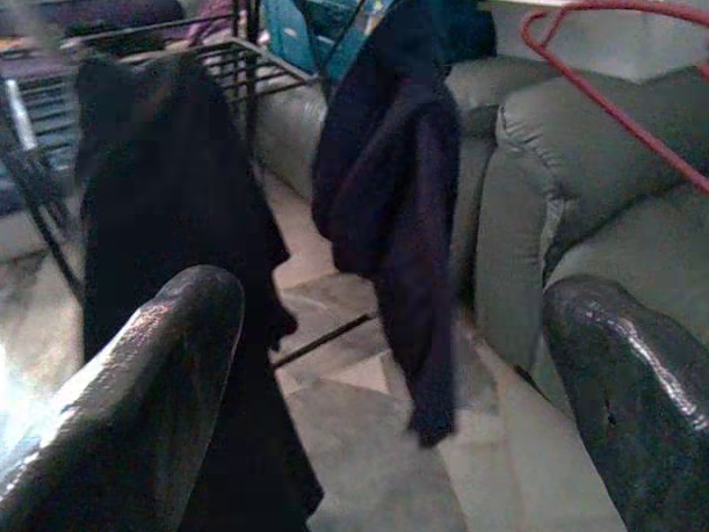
Q: Work out whether pixel 400,147 or pixel 390,453 is the more distant one.
A: Probably pixel 390,453.
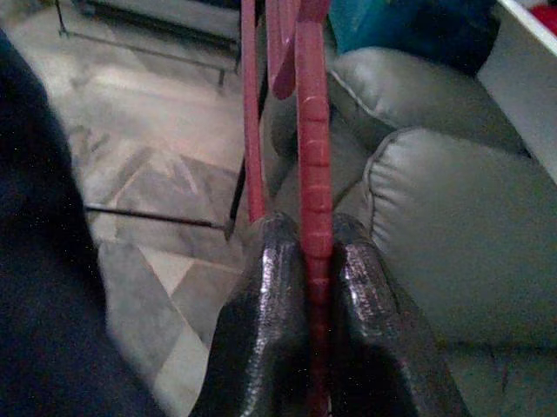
Q: Work out whether pixel 457,226 or pixel 157,301 is the more distant one.
A: Probably pixel 157,301.
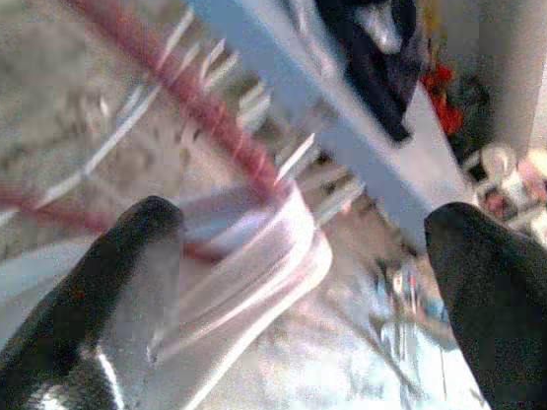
Q: Work out whether pixel 171,211 or pixel 103,279 is the more distant one.
A: Probably pixel 171,211.
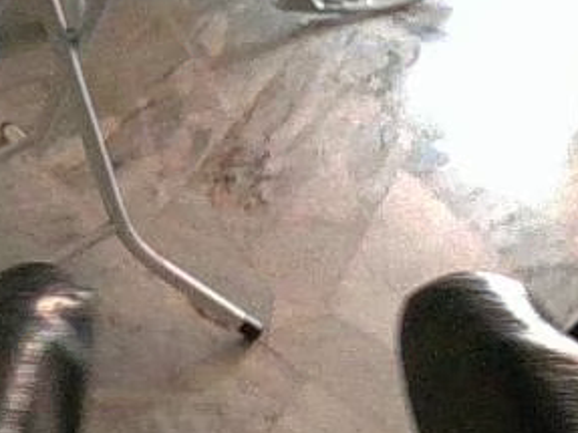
Q: Work out whether pixel 268,91 or pixel 83,232 is the more distant one.
A: Probably pixel 268,91.
